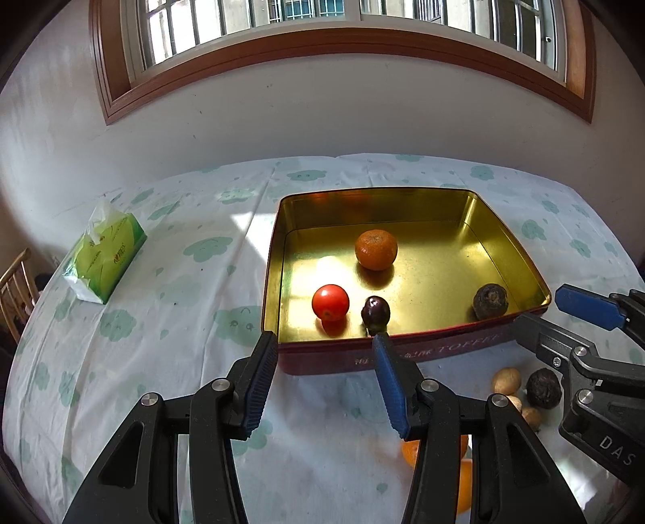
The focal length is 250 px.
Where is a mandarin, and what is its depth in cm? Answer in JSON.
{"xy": [376, 249], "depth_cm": 22.4}
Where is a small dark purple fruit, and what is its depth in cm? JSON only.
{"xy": [375, 309], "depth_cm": 18.7}
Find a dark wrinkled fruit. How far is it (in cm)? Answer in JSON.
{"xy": [490, 300], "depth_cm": 18.2}
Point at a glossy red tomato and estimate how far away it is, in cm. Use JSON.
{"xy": [331, 302], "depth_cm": 19.1}
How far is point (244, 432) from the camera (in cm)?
6.1
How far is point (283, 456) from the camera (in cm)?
13.4
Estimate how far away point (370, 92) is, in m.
0.447
